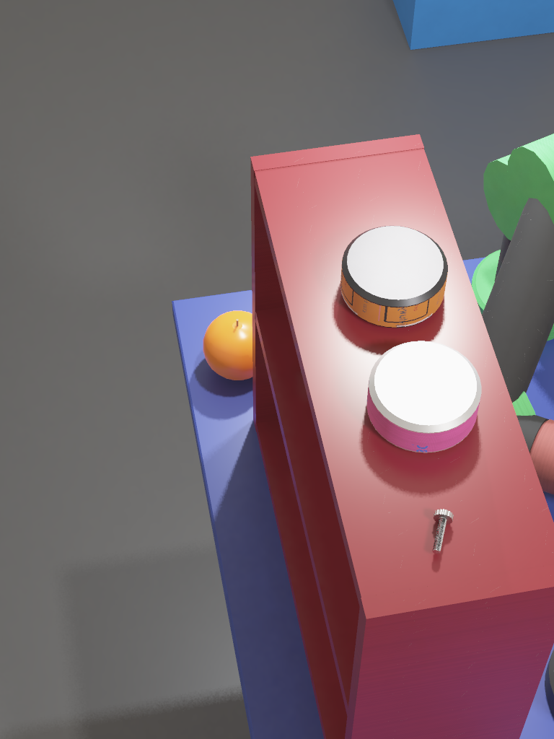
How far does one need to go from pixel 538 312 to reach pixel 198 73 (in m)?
1.56

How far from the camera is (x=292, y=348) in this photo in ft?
4.64

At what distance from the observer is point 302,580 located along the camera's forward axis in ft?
4.88

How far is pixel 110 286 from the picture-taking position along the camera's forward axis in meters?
2.58

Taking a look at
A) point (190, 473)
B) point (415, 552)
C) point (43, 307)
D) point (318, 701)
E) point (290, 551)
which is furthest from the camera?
point (43, 307)

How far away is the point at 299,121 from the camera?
282.5 cm

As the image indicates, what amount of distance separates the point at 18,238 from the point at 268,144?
507 millimetres

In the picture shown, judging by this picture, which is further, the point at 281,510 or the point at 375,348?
the point at 281,510

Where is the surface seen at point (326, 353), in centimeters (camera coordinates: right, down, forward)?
(3.9, -1.3, 116.8)

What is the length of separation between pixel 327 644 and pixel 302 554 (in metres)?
0.10

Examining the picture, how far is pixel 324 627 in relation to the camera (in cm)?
145.8

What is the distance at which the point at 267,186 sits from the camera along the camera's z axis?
1273 mm

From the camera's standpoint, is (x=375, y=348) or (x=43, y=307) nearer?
(x=375, y=348)

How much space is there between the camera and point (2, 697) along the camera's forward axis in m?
2.13

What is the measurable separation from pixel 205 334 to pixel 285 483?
19.4 centimetres

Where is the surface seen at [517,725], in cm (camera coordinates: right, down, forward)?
(20.4, 30.2, 125.4)

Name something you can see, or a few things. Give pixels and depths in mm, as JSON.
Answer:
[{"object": "can", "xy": [423, 396], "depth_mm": 1101}]

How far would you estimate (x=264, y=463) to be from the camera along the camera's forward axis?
5.186ft
